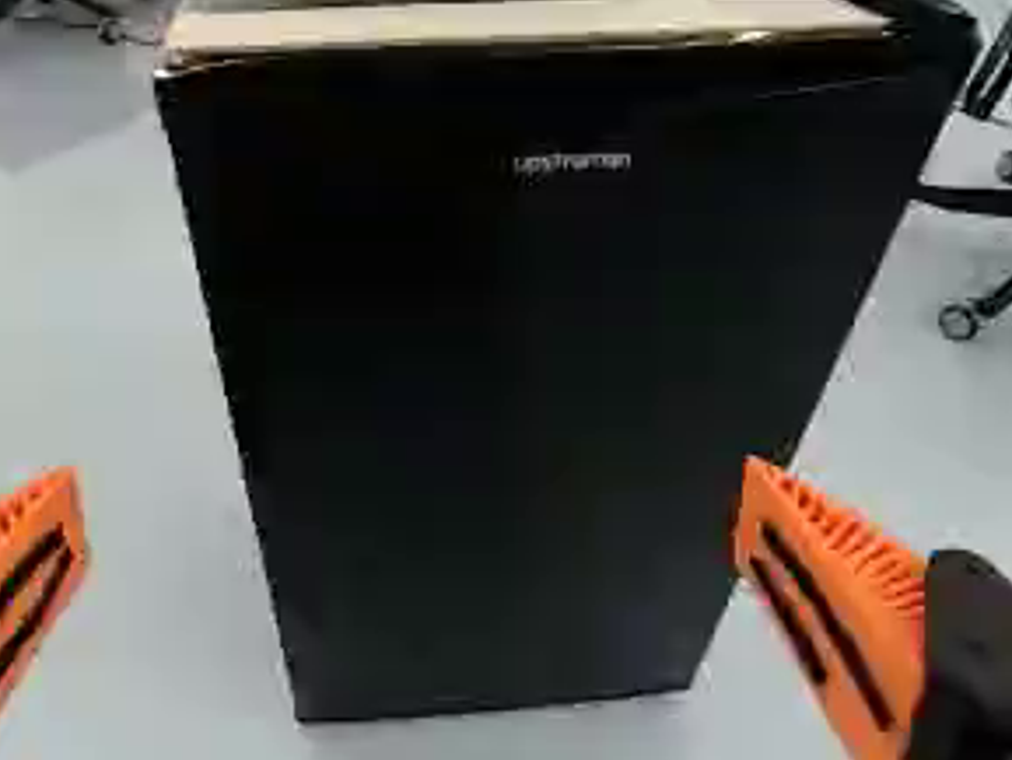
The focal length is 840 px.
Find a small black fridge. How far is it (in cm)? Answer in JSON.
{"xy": [555, 148], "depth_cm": 48.9}
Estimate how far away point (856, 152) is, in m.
0.507
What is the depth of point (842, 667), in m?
0.137
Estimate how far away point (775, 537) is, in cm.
16.4
